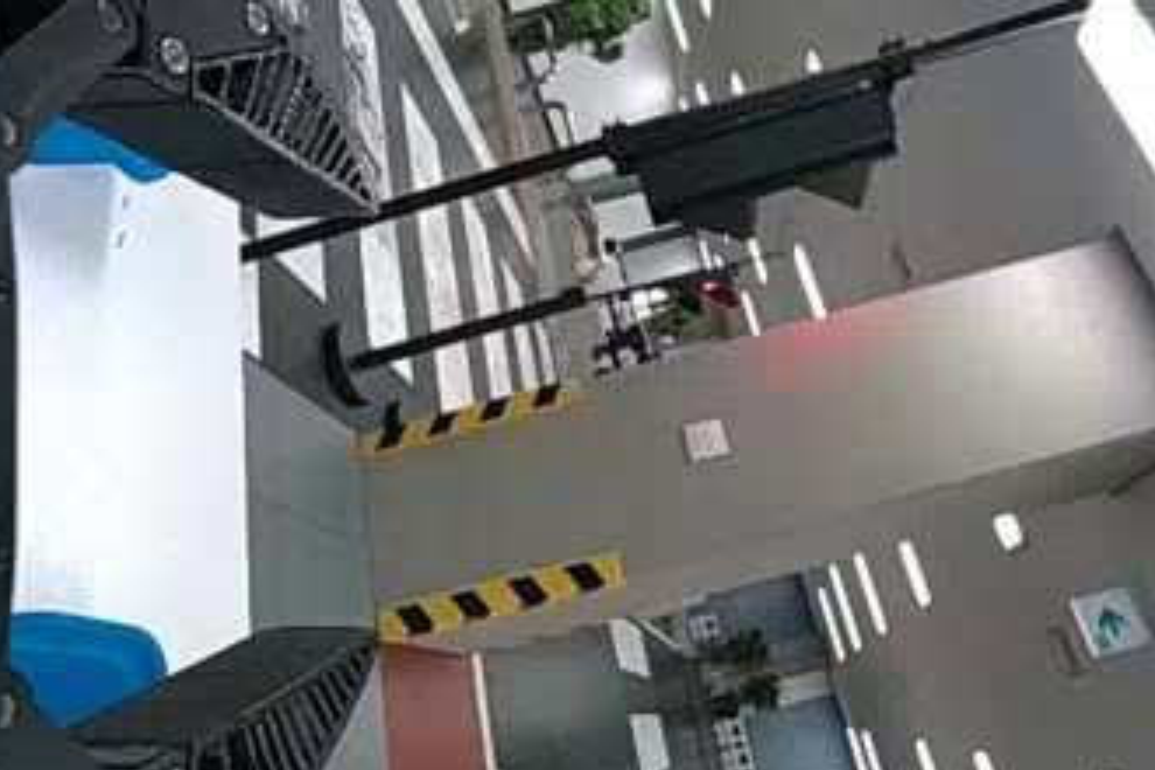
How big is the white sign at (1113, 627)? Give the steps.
Actual size ≈ 22.9 cm
Edges: (1100, 594), (1124, 652)
Apparent size = √((1124 − 1100)² + (652 − 594)²) = 63 px
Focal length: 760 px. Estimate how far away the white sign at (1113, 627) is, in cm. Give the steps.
Distance from the camera = focal length × actual size ÷ apparent size = 760 × 22.9 ÷ 63 = 276.3 cm
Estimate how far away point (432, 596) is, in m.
2.42
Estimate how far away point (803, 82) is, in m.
2.05
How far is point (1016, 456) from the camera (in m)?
2.31
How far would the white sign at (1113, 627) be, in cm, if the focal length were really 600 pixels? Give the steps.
Distance from the camera = focal length × actual size ÷ apparent size = 600 × 22.9 ÷ 63 = 218.1 cm
